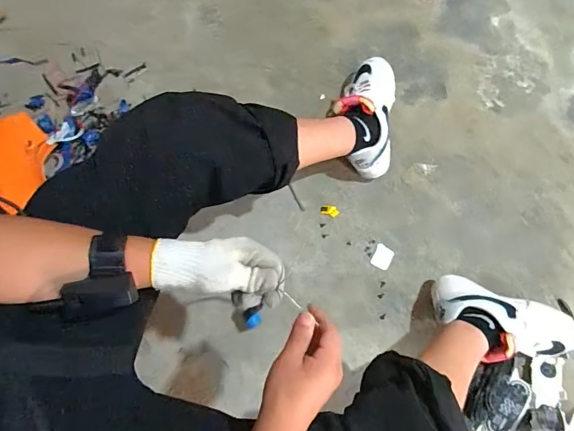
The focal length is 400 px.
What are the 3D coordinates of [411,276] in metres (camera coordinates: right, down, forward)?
(0.266, 0.129, 0.844)

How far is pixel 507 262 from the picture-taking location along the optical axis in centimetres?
84.2

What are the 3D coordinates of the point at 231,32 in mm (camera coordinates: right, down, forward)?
(-150, -497, 1075)

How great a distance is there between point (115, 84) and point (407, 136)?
693 mm

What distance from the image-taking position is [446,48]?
1004 millimetres

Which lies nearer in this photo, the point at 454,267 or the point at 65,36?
the point at 454,267

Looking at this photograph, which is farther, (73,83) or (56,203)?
(73,83)

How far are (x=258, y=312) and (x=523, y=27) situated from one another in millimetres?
986

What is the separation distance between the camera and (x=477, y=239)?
0.86 metres

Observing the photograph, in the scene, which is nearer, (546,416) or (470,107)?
(546,416)

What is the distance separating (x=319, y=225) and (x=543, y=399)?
548mm

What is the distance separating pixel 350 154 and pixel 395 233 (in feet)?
0.68

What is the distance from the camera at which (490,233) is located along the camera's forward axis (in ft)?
2.83

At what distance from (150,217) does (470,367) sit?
23.57 inches

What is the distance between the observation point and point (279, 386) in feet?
1.37

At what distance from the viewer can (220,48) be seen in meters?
1.09

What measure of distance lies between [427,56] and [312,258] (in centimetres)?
59.1

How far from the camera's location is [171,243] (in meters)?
0.46

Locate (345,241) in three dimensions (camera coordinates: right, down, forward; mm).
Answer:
(128, 55, 861)

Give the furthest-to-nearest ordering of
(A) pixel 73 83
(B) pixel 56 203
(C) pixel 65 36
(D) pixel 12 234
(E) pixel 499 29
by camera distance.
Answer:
(C) pixel 65 36, (E) pixel 499 29, (A) pixel 73 83, (B) pixel 56 203, (D) pixel 12 234

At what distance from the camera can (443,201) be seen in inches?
34.96

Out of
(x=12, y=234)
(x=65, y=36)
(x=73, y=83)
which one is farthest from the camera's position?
(x=65, y=36)

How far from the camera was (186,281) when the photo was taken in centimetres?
44.8
